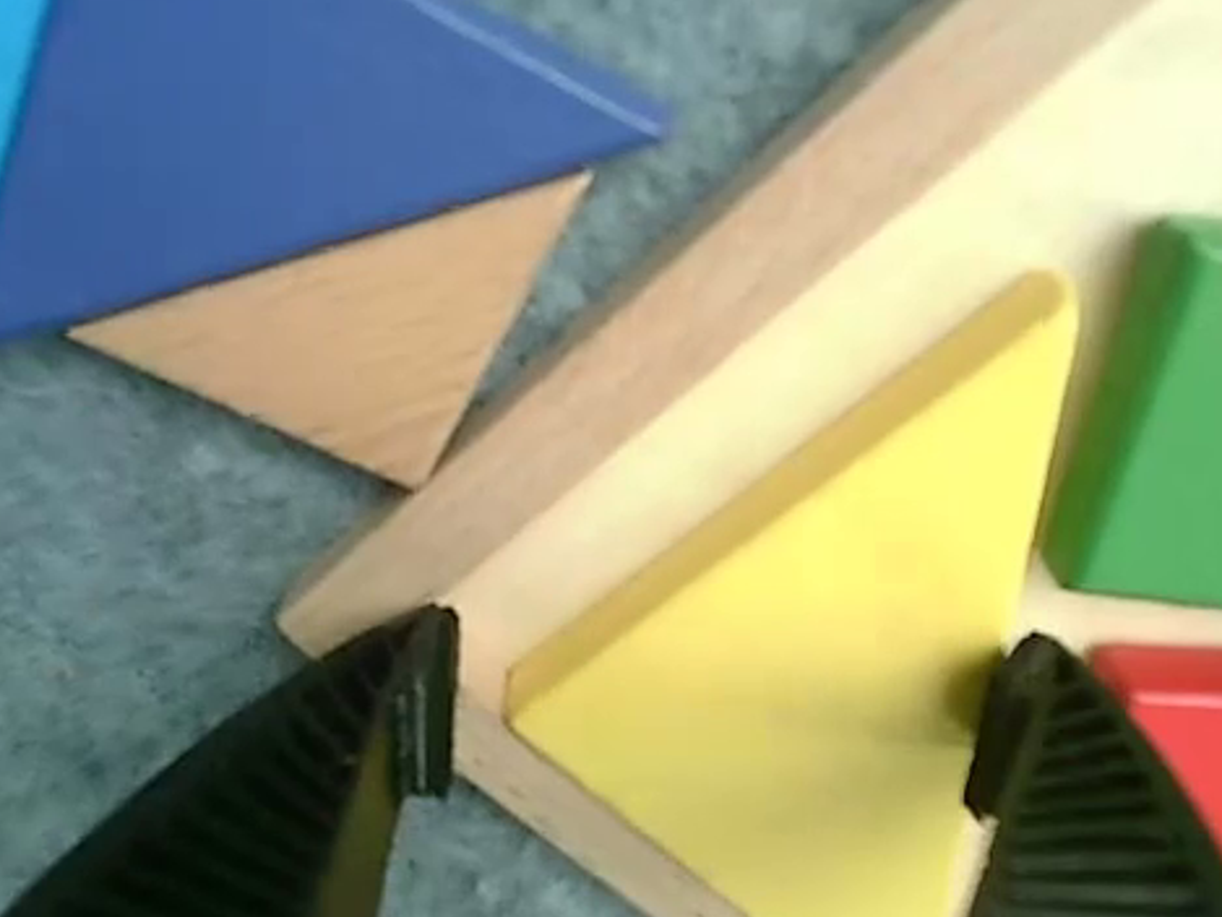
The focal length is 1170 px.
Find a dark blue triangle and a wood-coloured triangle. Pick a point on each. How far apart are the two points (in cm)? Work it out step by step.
Dark blue triangle: pixel (269, 82), depth ≈ 9.1 cm
Wood-coloured triangle: pixel (332, 342), depth ≈ 10.3 cm
Difference across the image ≈ 2.0 cm
Depth difference = 10.3 - 9.1 = 1.2 cm
Straight-line distance = √(difference across the image² + depth difference²) = √(2.0² + 1.2²) = 2.3 cm
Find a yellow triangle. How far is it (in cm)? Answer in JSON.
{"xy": [837, 577], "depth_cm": 11.1}
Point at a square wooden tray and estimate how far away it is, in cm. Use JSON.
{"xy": [790, 209], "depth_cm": 9.6}
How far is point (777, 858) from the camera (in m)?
0.128
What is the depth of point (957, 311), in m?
0.107
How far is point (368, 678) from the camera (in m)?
0.106
